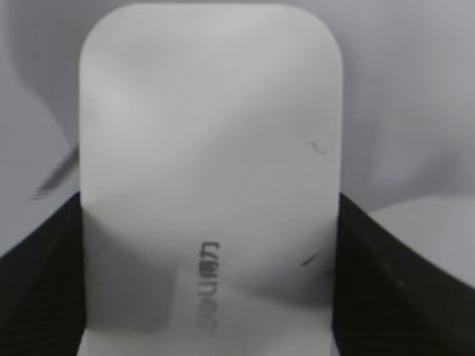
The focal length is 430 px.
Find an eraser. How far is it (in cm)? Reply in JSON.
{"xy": [209, 154], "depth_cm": 10.0}
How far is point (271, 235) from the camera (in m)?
0.101
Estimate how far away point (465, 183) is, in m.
0.135
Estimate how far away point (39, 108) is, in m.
0.134
